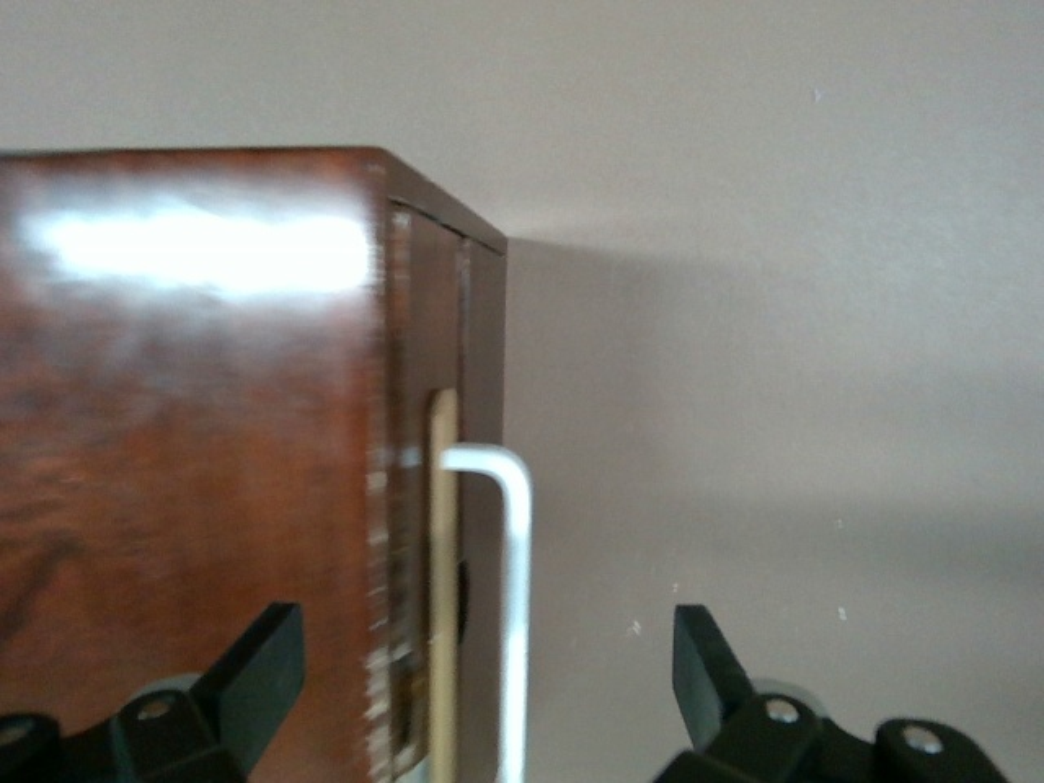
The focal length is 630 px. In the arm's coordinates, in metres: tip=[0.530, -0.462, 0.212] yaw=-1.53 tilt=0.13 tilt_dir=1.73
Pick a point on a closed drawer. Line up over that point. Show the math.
Closed drawer: at (439, 490)
Going straight down, the gripper lands at: (523, 548)
Gap right in the image ≈ -0.026 m
Gap up in the image ≈ 0.025 m
Image right, in the arm's axes = (cos(yaw), sin(yaw)) = (cos(-1.53), sin(-1.53)) = (0.041, -0.999)
Image up, in the arm's axes = (-sin(yaw), cos(yaw)) = (0.999, 0.041)
Move = gap right × image right + gap up × image up = -0.026 × (0.041, -0.999) + 0.025 × (0.999, 0.041) = (0.024, 0.027) m
Target = tip + move = (0.530, -0.462) + (0.024, 0.027) = (0.554, -0.435) m
Distance to move = √(0.024² + 0.027²) = 0.036 m
Already lined up (within 0.02 m)? 0.036 ≥ 0.02, so no
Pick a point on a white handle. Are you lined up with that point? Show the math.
White handle: at (513, 606)
Going straight down, the gripper lands at: (523, 548)
Gap right in the image ≈ -0.005 m
Gap up in the image ≈ -0.025 m
Image right, in the arm's axes = (cos(yaw), sin(yaw)) = (cos(-1.53), sin(-1.53)) = (0.041, -0.999)
Image up, in the arm's axes = (-sin(yaw), cos(yaw)) = (0.999, 0.041)
Move = gap right × image right + gap up × image up = -0.005 × (0.041, -0.999) + (-0.025) × (0.999, 0.041) = (-0.025, 0.004) m
Target = tip + move = (0.530, -0.462) + (-0.025, 0.004) = (0.505, -0.458) m
Distance to move = √((-0.025)² + 0.004²) = 0.025 m
Lined up (within 0.02 m)? 0.025 ≥ 0.02, so no
